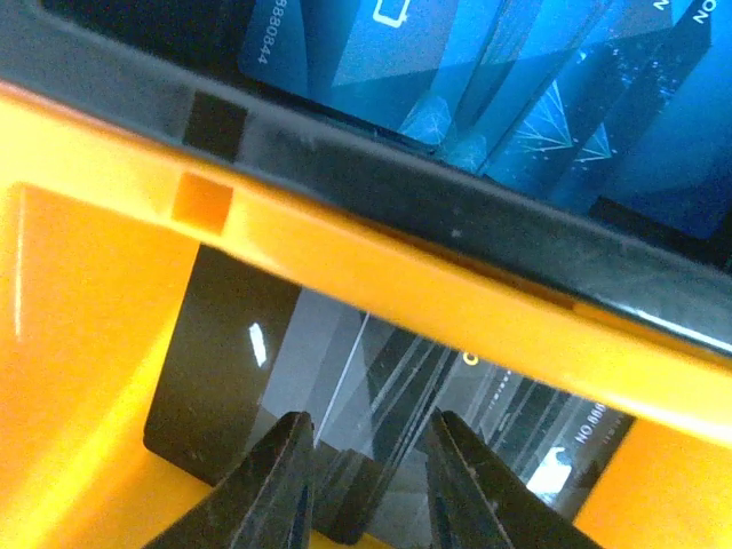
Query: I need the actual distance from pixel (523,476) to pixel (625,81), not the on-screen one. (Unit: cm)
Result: around 12.0cm
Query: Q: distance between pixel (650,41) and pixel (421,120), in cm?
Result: around 5.7cm
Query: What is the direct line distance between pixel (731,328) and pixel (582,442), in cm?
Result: around 9.8cm
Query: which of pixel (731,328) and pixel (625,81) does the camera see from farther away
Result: pixel (625,81)
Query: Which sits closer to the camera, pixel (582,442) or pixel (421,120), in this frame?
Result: pixel (421,120)
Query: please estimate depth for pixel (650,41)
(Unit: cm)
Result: around 10.7cm
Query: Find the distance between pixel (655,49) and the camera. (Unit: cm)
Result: around 10.7cm
